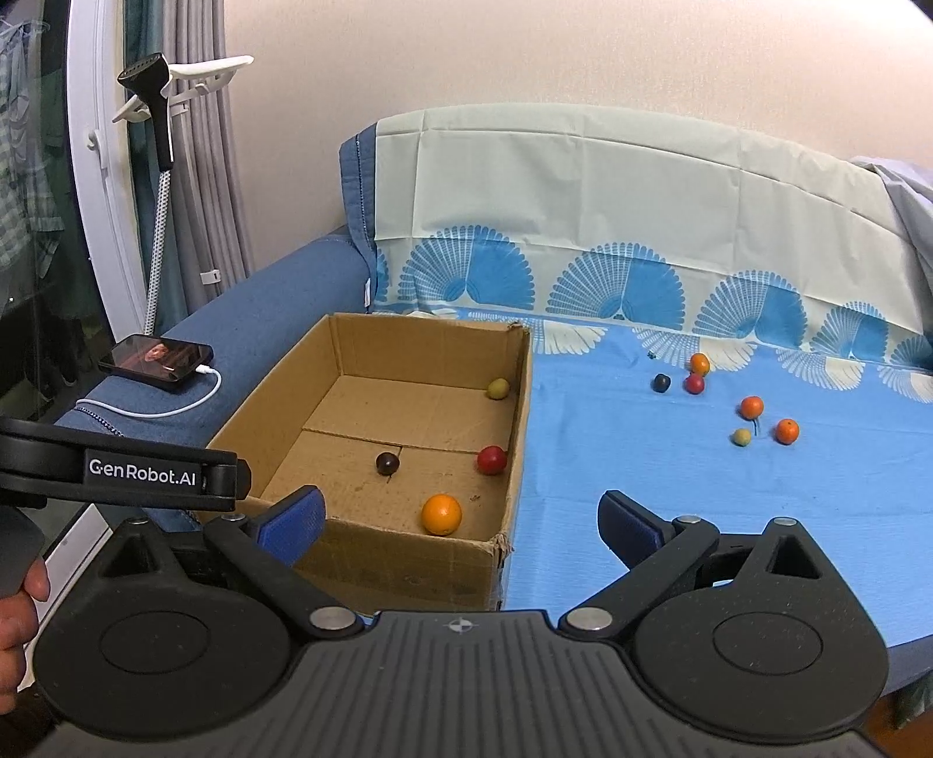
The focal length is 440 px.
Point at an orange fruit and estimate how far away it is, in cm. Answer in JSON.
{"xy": [442, 514], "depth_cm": 38.6}
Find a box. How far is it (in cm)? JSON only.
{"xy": [364, 385], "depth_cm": 61.2}
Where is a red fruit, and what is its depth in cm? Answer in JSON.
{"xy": [490, 462], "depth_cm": 46.4}
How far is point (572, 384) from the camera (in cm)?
65.8
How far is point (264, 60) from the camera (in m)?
0.796
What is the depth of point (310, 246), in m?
0.801
